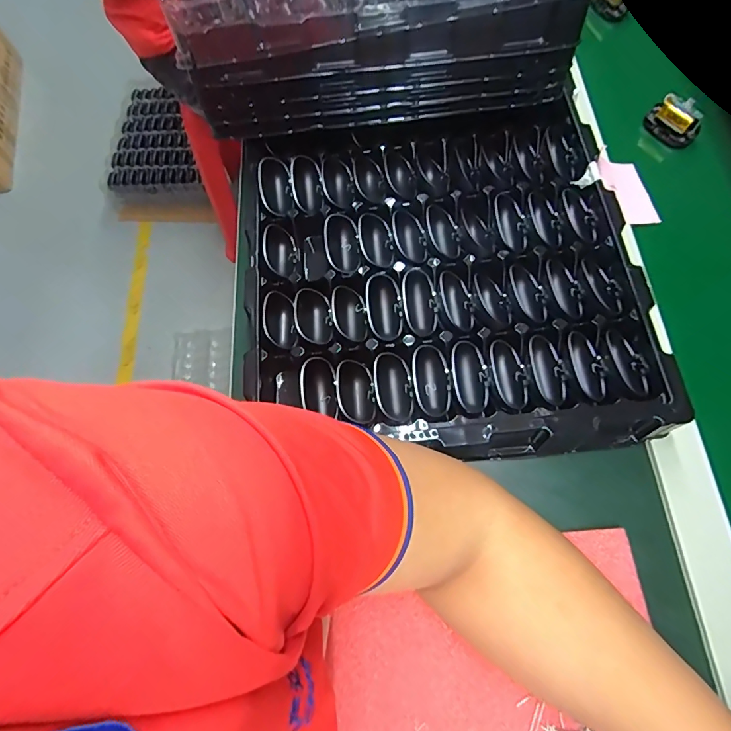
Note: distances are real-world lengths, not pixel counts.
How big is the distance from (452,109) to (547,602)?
41.1cm

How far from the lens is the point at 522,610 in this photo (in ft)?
0.838

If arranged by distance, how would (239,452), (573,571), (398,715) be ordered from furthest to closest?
1. (398,715)
2. (573,571)
3. (239,452)

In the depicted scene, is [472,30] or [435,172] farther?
[435,172]

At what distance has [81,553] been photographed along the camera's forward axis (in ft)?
0.344

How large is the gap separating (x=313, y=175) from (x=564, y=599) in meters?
0.416

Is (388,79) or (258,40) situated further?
(388,79)

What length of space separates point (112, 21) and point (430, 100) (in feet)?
2.519

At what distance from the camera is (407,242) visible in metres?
0.411

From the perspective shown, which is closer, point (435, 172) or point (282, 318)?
point (282, 318)

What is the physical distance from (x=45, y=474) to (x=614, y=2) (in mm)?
718

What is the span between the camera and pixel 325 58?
35.7 centimetres

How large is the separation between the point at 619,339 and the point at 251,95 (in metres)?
0.384

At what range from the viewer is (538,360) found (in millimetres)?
358

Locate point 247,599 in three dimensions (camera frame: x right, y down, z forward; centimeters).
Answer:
(-3.8, 7.6, 13.8)

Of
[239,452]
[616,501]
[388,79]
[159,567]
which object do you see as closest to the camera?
[159,567]

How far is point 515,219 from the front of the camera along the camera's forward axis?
0.401 metres

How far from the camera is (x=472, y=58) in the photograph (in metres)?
0.363

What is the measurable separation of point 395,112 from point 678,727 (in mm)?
494

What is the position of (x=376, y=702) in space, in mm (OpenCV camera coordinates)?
(8, 230, 293)

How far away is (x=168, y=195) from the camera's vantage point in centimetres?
132.7

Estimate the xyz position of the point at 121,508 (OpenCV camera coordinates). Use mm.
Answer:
(-62, 36, 108)

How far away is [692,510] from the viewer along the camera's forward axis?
0.328 metres
